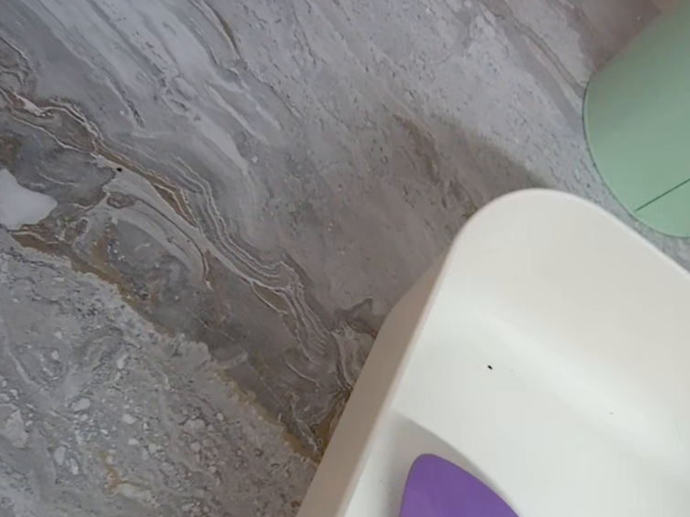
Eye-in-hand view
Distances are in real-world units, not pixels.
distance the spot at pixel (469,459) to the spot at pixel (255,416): 0.087 m
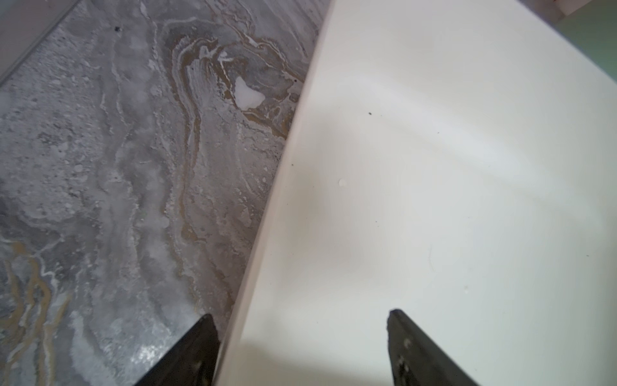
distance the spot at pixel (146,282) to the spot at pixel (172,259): 0.017 m
